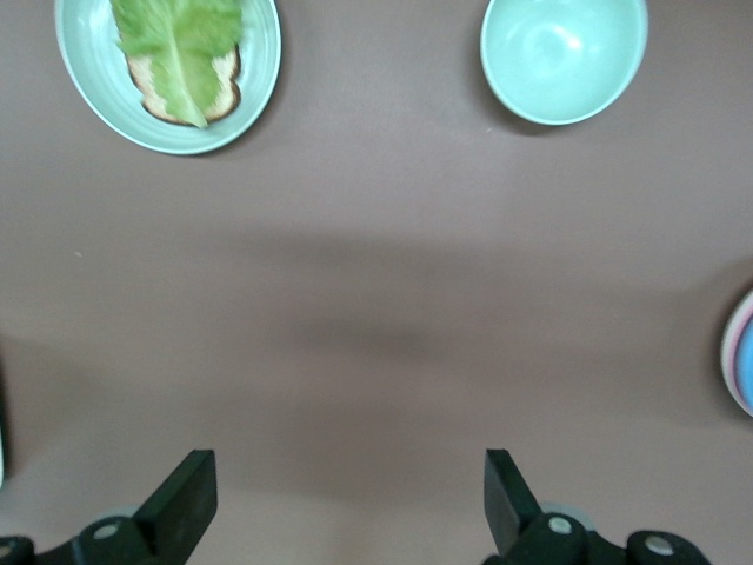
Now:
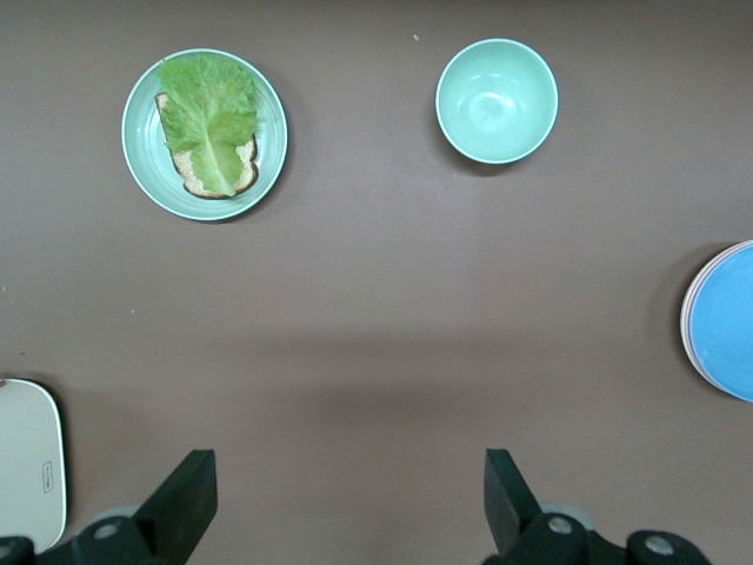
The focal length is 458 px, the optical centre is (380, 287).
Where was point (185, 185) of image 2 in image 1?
[144, 102]
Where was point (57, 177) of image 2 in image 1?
out of view
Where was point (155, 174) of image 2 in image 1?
[105, 83]
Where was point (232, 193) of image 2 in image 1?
[202, 123]
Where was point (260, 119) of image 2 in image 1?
[247, 23]
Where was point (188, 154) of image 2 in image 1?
[148, 61]
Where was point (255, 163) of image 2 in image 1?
[237, 83]
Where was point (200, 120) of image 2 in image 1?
[165, 16]
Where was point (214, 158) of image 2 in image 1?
[181, 72]
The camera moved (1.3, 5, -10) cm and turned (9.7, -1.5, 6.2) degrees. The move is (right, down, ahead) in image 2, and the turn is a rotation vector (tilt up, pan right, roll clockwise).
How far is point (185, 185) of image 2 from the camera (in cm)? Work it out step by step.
Same point in image 1: (144, 102)
Lens distortion: small
With the camera's turn undone = (144, 102) rotated by (-9.7, 1.5, -6.2) degrees = (156, 213)
Parallax in x = 156 - 185 = -29 px
Pixels from centre = 156 - 380 = -224 px
Depth = (focal length · move right - pixels from centre · move ahead) / parallax = (458 · 1.3 - (-224) · (-10)) / (-29) = (595.4 - 2240) / (-29) = -1644.6 / (-29) = 56.7 cm
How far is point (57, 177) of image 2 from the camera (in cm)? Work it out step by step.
Same point in image 1: out of view, so can't triangulate
Depth by eye ≈ 57.5 cm
